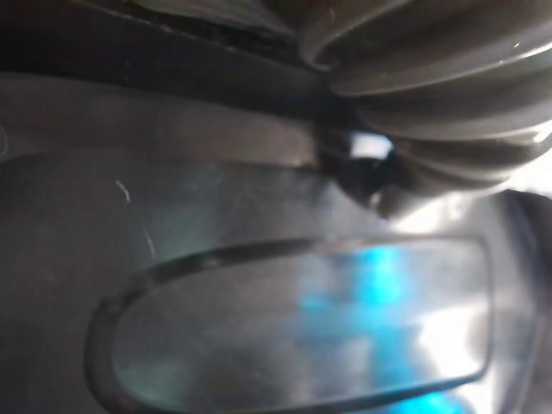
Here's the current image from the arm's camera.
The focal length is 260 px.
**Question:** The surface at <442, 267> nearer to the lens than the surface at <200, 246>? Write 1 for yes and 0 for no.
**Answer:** 0

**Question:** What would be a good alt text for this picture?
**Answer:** Blurry close-up of dark ridged and shiny surfaces

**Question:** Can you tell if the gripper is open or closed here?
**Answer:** No, the view is too close and blurry to tell whether the gripper is open or closed.

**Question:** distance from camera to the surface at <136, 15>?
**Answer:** 68 mm.

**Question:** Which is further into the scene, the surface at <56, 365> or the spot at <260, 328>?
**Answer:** The spot at <260, 328>.

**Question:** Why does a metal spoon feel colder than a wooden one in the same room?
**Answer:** Metal conducts heat away from your hand faster than wood does.

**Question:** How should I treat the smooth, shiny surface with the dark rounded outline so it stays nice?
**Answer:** Gently, avoiding scratches.

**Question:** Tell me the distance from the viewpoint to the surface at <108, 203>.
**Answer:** 72 mm.

